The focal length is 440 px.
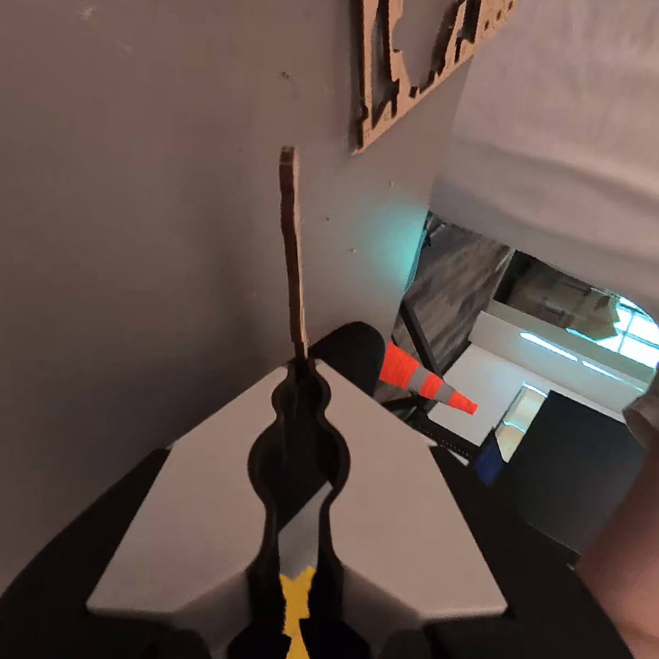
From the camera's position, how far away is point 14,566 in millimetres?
123

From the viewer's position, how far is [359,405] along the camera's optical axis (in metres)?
0.108

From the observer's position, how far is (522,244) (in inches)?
13.20

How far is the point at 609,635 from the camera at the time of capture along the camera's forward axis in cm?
5.6

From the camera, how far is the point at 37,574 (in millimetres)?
61

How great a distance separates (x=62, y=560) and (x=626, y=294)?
35.9 centimetres

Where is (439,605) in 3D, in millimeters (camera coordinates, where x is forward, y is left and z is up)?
(59, -16, -42)

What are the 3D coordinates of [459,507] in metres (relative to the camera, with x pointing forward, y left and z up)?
(0.078, -0.024, -0.034)

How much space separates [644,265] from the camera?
0.291 m

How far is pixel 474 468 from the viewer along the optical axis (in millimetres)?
1576

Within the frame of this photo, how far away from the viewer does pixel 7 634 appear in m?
0.052

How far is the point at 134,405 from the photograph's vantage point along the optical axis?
0.467ft

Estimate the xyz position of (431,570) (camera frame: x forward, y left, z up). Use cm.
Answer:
(6.5, -1.6, -3.9)
